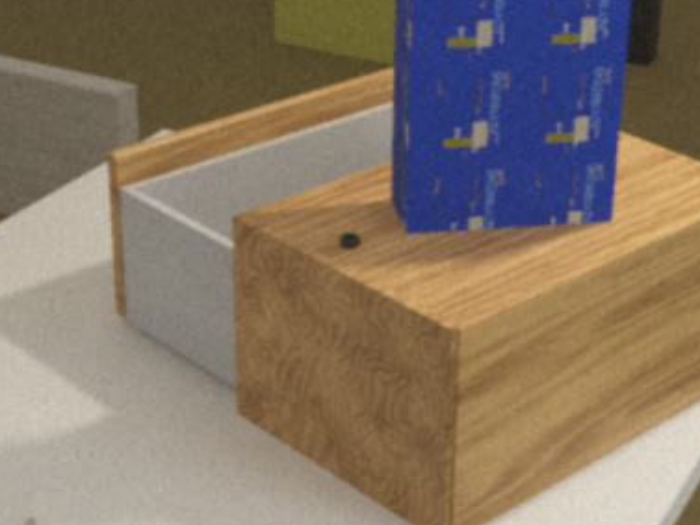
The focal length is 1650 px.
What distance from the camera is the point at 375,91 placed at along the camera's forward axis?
148.9 centimetres

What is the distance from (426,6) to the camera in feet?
3.595

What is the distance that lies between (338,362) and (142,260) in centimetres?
25.6

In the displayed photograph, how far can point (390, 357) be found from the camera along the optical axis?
1.104 meters

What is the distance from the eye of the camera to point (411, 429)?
1.111m

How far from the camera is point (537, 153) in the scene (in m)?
1.158

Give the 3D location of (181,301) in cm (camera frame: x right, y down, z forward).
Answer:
(-13.2, 3.1, 131.2)

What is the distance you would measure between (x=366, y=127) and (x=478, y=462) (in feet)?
1.510

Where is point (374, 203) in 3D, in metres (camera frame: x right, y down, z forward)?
(0.018, -0.044, 1.219)

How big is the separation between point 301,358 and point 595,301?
21.3 centimetres

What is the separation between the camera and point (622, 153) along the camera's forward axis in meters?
1.309

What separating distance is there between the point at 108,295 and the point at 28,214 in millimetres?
190

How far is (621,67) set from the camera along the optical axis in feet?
3.733

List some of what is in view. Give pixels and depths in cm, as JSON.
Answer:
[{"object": "box", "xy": [507, 76], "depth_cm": 112.8}]

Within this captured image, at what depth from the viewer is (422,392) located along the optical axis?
1.089 metres
